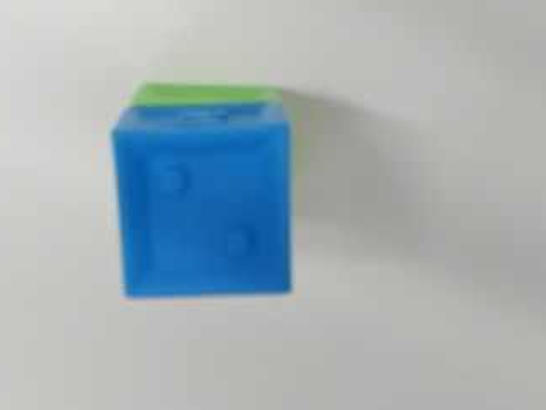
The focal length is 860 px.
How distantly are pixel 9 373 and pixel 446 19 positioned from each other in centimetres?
24.2

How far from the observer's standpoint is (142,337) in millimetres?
381

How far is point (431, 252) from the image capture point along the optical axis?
38.0 centimetres

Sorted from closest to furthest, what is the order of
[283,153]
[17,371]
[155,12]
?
[283,153] < [155,12] < [17,371]

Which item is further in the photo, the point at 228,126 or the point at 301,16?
the point at 301,16

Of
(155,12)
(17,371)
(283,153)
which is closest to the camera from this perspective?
(283,153)

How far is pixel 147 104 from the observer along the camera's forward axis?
30.7 cm

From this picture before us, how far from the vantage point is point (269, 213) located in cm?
26.5

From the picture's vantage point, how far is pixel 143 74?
14.02 inches

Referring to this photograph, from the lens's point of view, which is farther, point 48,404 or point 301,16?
point 48,404

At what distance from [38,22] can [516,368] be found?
256mm

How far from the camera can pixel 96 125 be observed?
35.9 centimetres

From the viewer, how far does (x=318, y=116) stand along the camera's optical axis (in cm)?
36.4

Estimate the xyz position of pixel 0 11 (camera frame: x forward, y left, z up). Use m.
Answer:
(0.348, 0.110, 0.078)

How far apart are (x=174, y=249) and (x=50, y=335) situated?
14.0 cm

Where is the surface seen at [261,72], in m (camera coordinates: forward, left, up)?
(0.359, 0.005, 0.054)

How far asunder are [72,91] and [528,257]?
0.21m

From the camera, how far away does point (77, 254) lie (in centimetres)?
37.1

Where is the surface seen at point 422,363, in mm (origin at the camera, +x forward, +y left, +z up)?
(391, -67, -72)

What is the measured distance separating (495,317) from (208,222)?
17.7 cm

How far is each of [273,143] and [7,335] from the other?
0.18 metres

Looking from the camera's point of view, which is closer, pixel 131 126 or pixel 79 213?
pixel 131 126

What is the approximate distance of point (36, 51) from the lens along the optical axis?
0.35 metres
